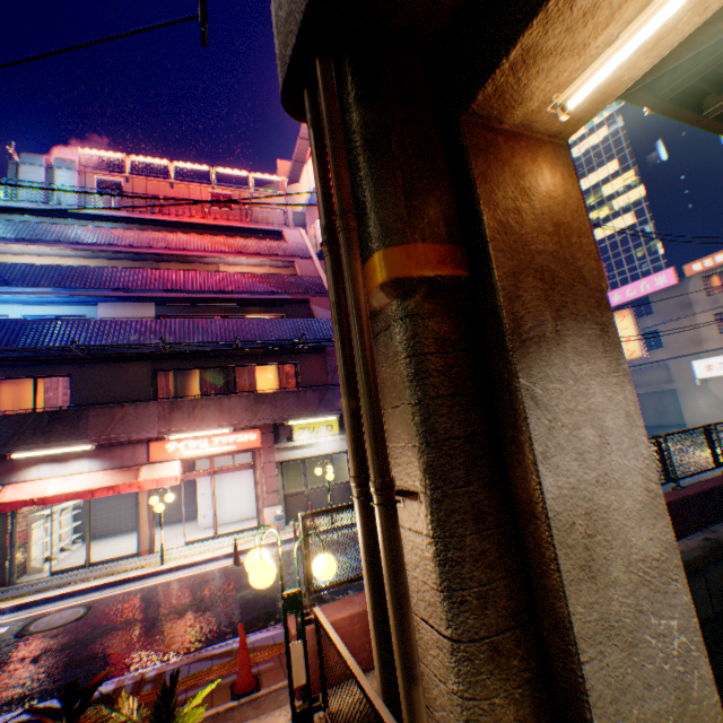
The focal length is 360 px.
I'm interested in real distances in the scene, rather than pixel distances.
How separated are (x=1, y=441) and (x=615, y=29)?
1654 centimetres

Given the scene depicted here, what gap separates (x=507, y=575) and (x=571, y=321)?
244cm

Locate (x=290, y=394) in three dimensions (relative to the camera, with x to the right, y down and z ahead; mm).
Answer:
(-2921, 1378, 14953)

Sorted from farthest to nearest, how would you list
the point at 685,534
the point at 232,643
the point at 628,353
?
the point at 628,353 > the point at 685,534 > the point at 232,643

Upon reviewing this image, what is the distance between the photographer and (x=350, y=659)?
3.39 metres

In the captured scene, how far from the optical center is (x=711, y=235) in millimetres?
48688

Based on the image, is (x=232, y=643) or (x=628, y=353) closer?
(x=232, y=643)

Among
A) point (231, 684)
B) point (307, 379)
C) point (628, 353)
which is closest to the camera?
point (231, 684)

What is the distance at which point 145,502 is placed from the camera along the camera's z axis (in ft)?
44.2

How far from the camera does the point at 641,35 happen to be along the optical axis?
2977 mm

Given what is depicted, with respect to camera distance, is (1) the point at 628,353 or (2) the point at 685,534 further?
(1) the point at 628,353

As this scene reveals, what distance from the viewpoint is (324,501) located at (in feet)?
51.2

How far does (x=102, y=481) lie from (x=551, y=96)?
1555 cm

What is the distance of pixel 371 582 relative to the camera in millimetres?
3557

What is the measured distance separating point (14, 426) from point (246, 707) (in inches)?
471

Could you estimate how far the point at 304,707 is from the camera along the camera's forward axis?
3.89 metres

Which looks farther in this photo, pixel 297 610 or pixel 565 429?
pixel 297 610

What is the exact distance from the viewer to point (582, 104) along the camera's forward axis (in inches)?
147

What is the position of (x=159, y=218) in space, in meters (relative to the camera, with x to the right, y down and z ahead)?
(-11.51, -8.16, 20.64)

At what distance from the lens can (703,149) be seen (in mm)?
48969

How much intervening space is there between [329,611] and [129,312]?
16021mm

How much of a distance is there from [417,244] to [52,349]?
1326 centimetres

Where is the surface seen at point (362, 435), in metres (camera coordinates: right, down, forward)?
(0.01, 0.79, 3.84)
